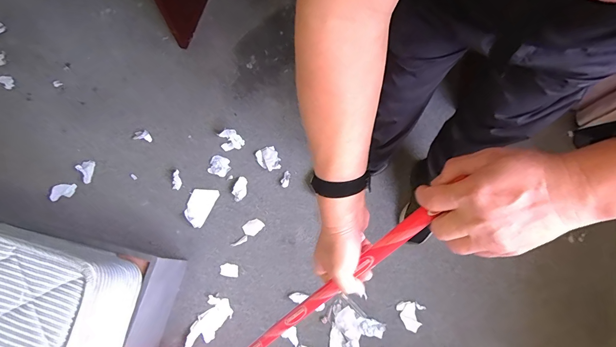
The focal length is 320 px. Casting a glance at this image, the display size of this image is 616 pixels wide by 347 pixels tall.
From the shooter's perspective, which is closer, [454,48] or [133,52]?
[454,48]

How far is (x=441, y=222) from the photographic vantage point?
0.333 meters

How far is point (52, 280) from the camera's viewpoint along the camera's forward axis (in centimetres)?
65.7

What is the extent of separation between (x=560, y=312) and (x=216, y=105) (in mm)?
1398

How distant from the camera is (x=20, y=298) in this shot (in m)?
0.643

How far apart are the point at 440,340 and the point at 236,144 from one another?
3.102ft

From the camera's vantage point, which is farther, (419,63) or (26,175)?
(26,175)

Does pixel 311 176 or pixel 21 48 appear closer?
pixel 311 176

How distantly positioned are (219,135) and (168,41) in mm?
504

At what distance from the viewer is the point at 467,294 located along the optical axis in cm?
105.3

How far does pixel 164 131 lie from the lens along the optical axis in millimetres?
1219

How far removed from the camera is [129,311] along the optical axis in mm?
786

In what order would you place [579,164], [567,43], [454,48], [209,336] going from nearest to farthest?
[579,164] < [567,43] < [454,48] < [209,336]

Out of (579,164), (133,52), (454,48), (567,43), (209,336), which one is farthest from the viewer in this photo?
(133,52)

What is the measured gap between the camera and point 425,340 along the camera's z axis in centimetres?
102.2

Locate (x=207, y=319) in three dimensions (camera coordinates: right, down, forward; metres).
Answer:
(-0.321, 0.464, 1.028)

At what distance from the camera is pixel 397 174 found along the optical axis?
1.169 meters

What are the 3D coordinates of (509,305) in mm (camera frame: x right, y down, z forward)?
(656, 429, 1051)

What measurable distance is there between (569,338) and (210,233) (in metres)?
1.230

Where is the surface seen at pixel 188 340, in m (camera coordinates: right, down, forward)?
(-0.370, 0.517, 1.002)

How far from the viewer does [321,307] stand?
102.3 centimetres

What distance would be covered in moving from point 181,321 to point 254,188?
0.486 m

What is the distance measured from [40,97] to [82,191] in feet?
1.489
